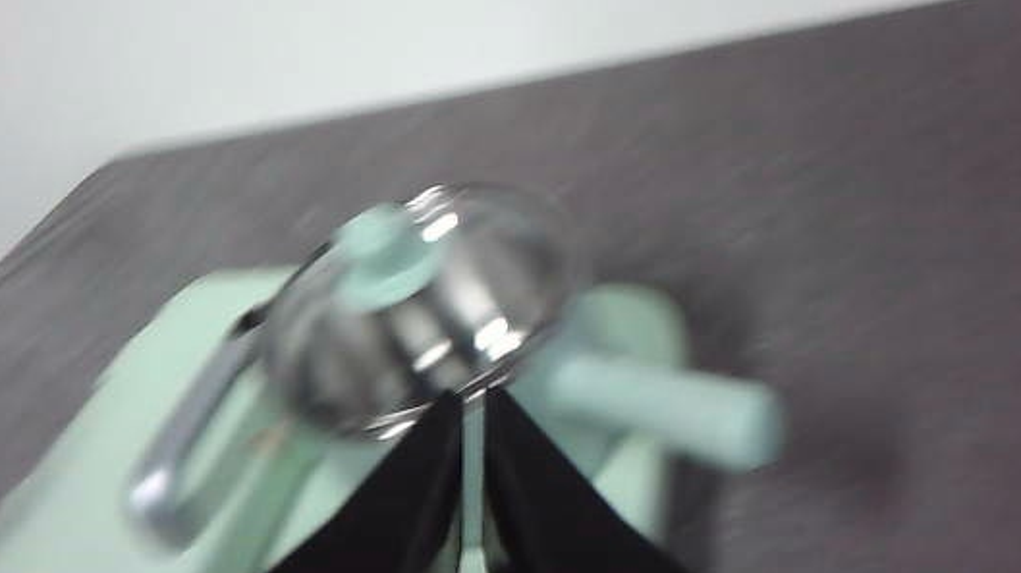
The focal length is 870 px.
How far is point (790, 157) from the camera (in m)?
0.608
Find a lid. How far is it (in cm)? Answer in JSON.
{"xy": [429, 294], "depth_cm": 37.7}
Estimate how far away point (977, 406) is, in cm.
41.0
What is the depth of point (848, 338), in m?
0.468
